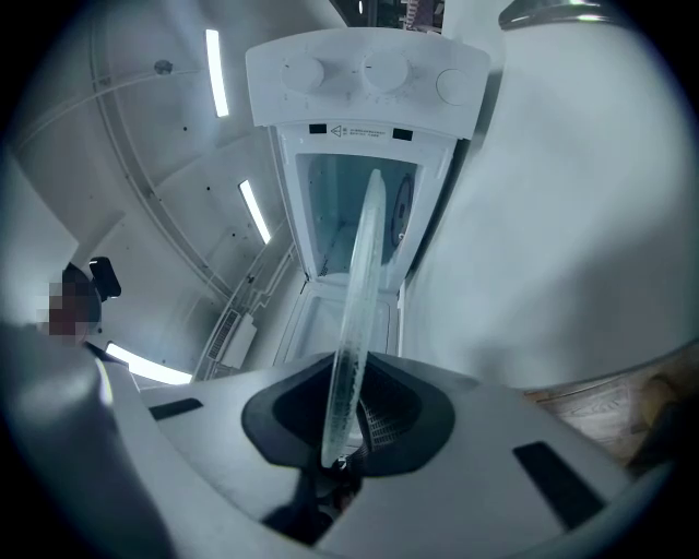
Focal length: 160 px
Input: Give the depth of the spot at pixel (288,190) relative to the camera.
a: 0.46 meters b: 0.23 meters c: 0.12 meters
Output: b
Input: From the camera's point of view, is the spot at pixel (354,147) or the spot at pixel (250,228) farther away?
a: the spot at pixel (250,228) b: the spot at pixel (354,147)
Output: a
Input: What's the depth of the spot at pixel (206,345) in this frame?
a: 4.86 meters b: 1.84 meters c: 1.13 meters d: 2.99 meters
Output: b
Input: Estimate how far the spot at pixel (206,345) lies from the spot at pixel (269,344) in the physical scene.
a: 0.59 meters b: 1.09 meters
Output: b
